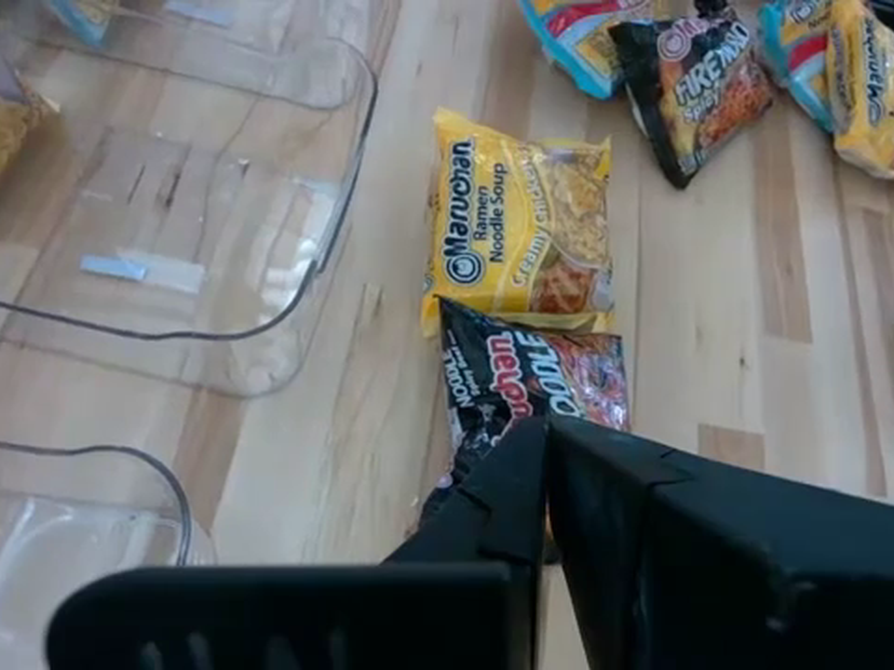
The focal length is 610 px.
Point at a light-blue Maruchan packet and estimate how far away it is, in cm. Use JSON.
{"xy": [583, 53], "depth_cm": 44.0}
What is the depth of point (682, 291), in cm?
41.6
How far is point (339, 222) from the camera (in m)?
0.381
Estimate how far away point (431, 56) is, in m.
0.454
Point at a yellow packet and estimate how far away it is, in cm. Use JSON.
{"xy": [516, 194], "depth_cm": 37.7}
